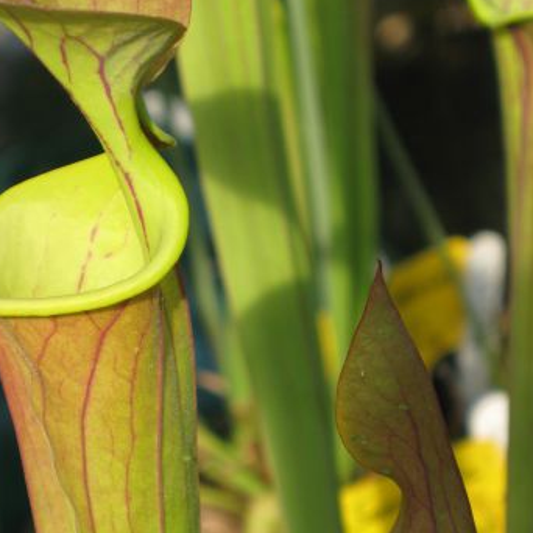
> Now find how far the yellow plant label at [385, 502] is from the pitcher mouth at [64, 245]. Round it. Say it as you would aloud.
Twenty-three centimetres
> From the camera's point of view, is the yellow plant label at [385, 502] or the pitcher mouth at [64, 245] farther away?
The yellow plant label
